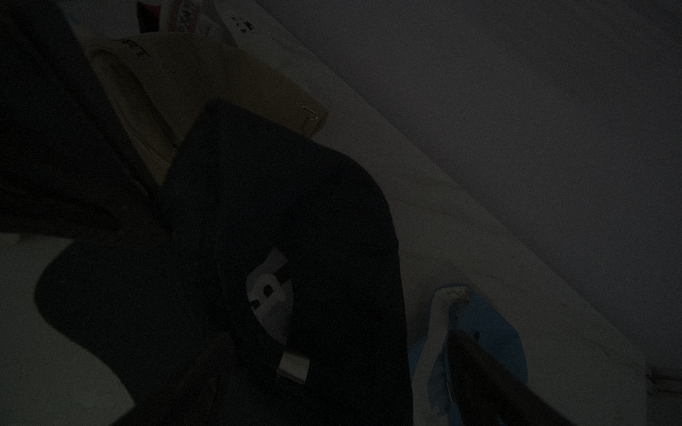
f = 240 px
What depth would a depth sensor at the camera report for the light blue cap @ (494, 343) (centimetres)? 32.1 cm.
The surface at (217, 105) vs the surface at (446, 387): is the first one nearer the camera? Yes.
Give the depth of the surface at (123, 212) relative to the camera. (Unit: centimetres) 8.9 cm.
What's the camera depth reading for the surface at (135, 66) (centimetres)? 19.3 cm.
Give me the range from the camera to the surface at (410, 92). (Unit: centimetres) 44.9 cm.
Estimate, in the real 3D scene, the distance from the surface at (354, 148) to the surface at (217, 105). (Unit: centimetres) 35.1 cm.
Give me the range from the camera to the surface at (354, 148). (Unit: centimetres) 43.1 cm.
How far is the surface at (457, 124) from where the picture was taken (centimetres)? 42.9 cm.
